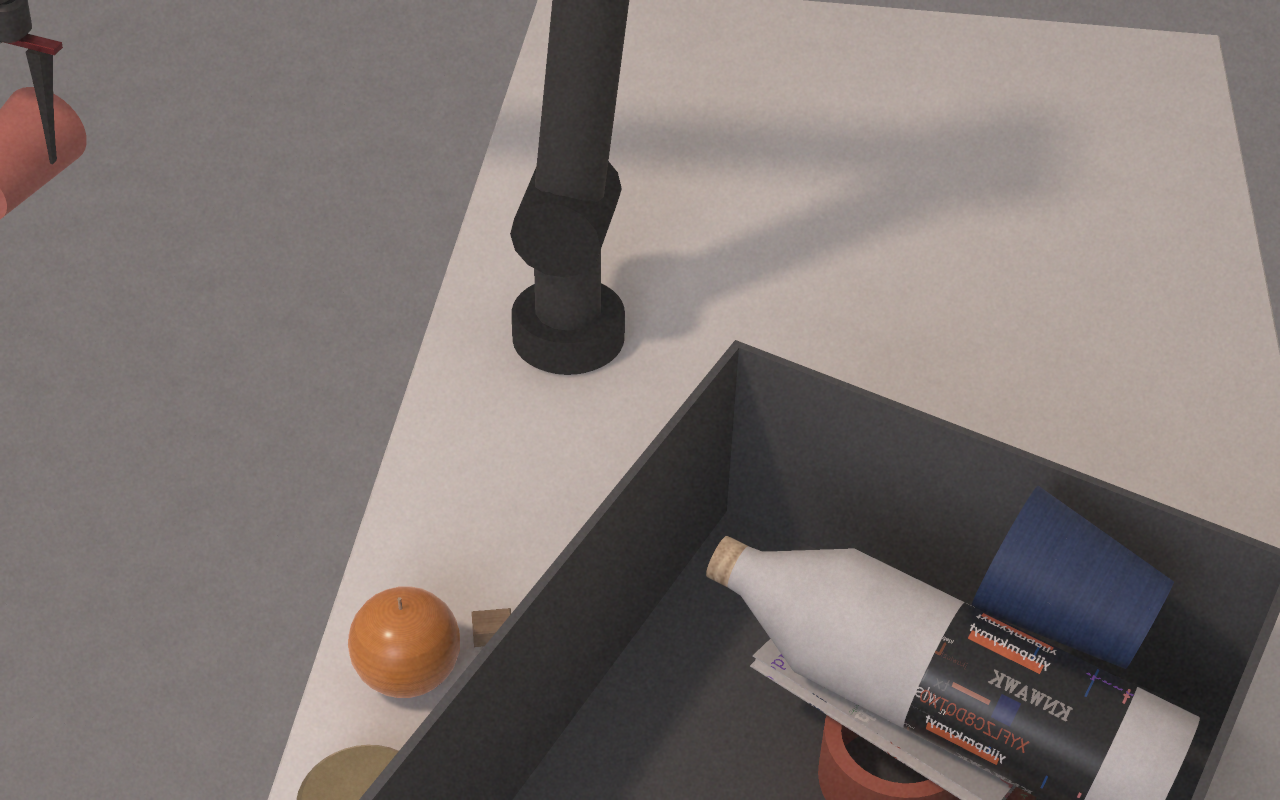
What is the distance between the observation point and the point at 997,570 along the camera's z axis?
1096 mm

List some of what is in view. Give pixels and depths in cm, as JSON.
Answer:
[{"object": "block", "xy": [487, 624], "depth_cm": 126.2}]

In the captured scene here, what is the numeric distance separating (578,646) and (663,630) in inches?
4.53

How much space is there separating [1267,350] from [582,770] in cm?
71.9

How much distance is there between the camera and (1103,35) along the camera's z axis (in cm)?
187.9

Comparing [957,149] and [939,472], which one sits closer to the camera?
[939,472]

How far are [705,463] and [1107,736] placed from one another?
0.356 metres

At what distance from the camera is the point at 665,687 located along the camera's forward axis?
48.85 inches

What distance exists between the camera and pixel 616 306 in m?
1.489

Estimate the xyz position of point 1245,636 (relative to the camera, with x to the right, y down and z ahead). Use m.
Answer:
(0.398, 0.155, 1.171)

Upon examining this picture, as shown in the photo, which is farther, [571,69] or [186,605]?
[186,605]

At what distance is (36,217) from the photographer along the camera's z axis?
306.9 cm

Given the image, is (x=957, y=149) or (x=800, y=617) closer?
(x=800, y=617)

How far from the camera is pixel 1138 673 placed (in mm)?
1243

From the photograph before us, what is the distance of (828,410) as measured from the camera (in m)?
1.243

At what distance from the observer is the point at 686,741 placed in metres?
1.208

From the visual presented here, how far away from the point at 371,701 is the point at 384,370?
1604 millimetres

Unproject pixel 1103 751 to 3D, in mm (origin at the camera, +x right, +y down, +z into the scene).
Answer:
(272, 207, 1048)
